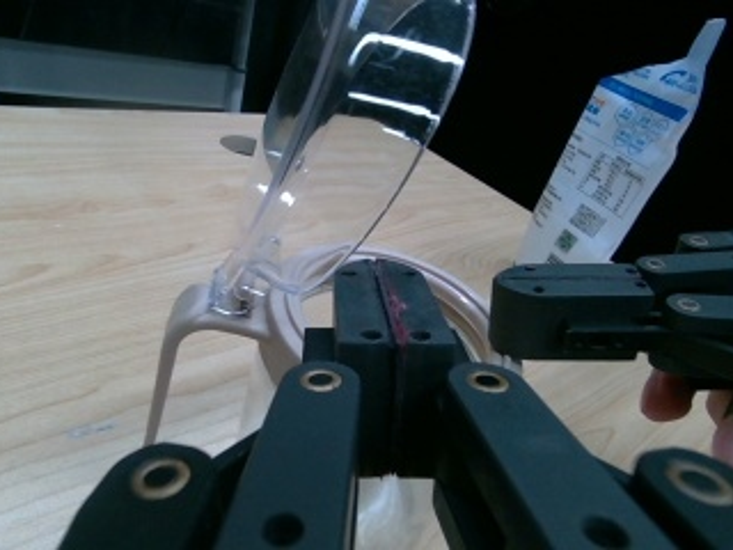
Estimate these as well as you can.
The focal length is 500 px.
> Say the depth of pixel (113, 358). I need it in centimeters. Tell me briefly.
Its depth is about 22.0 cm.
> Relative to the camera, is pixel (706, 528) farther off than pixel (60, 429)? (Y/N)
N.
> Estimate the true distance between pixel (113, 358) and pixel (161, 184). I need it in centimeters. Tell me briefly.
Approximately 18.2 cm.
